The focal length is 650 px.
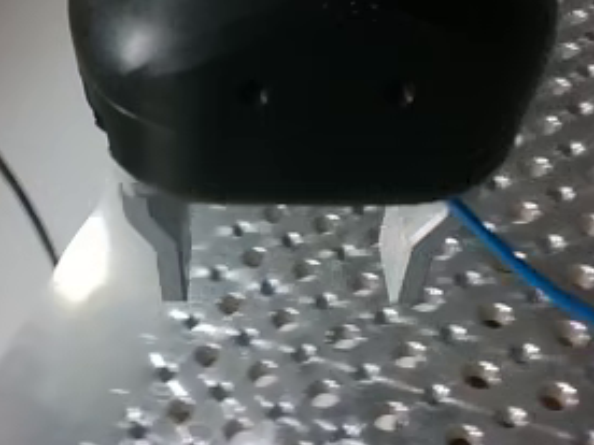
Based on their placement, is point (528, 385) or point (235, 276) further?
point (235, 276)

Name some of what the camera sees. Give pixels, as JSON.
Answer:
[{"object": "cable", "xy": [562, 299]}]

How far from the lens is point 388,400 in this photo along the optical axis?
19.1cm

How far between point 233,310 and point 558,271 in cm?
10.2

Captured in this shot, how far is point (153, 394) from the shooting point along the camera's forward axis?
204 millimetres

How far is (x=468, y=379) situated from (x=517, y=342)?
0.02 meters

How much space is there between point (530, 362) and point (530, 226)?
4.7 cm

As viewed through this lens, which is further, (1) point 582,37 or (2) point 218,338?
(1) point 582,37

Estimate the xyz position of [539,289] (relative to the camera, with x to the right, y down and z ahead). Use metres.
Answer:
(0.072, 0.020, 0.201)

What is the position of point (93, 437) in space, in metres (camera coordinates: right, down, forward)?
(-0.064, 0.067, 0.198)

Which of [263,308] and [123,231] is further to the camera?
[123,231]

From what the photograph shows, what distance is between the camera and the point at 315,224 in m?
0.23

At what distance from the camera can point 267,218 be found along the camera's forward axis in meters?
0.24

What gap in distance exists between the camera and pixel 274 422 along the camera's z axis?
0.19 meters

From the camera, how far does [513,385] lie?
0.19 meters

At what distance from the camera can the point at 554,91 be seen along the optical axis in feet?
0.83

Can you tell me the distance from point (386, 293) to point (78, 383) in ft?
0.35

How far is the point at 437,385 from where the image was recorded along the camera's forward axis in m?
0.19
